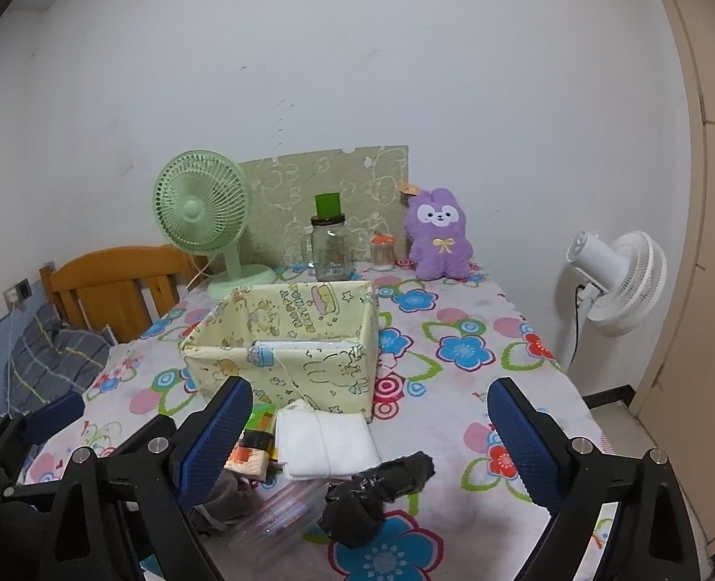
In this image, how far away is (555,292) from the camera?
2.532ft

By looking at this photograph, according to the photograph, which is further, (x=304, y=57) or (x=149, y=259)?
(x=149, y=259)

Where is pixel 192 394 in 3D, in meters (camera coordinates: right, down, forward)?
(-0.218, 0.135, 0.348)

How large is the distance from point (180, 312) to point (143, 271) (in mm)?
346

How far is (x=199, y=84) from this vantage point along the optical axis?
58.8 cm

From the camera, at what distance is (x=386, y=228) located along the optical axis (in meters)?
0.733

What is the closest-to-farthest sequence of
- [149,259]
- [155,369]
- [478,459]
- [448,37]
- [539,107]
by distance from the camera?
1. [478,459]
2. [155,369]
3. [448,37]
4. [539,107]
5. [149,259]

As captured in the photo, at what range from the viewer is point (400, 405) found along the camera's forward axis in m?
0.314

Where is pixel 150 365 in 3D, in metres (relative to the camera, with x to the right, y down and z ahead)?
(-0.333, 0.118, 0.404)

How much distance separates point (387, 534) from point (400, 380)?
0.629 ft

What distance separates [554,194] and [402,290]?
50.8cm

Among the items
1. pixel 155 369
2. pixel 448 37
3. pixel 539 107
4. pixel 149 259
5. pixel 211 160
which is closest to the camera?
pixel 155 369

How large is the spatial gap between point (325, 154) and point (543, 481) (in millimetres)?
723

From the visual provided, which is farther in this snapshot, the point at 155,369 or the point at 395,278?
the point at 395,278

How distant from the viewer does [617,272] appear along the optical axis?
53.5cm

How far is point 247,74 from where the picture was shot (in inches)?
23.00

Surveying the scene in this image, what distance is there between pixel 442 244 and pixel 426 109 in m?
0.326

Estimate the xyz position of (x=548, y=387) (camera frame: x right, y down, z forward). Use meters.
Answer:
(0.224, 0.114, 0.299)

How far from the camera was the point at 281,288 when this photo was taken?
398 millimetres

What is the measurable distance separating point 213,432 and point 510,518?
0.234 metres

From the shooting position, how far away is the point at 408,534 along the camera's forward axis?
179 millimetres

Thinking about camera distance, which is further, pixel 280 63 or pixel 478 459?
pixel 280 63

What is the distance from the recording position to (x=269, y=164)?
0.681 metres
